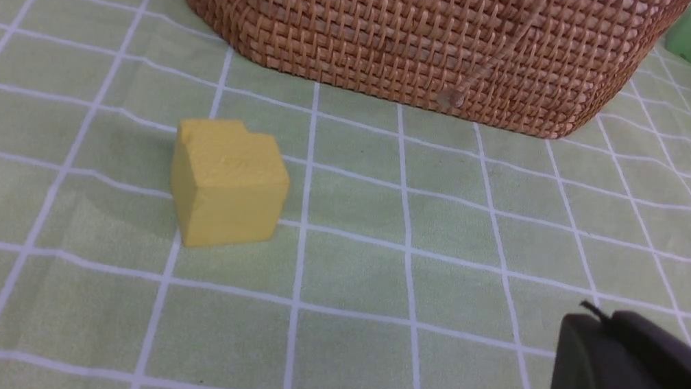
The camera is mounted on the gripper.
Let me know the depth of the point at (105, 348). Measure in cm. 19.4
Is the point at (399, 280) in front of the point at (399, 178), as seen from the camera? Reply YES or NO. YES
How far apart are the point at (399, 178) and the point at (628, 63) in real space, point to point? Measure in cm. 13.5
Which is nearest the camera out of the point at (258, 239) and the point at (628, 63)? point at (258, 239)
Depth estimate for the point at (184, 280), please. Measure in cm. 22.1
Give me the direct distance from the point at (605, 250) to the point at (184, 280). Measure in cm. 22.6
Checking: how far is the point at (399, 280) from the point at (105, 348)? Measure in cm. 11.7
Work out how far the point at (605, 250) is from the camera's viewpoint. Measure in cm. 33.1
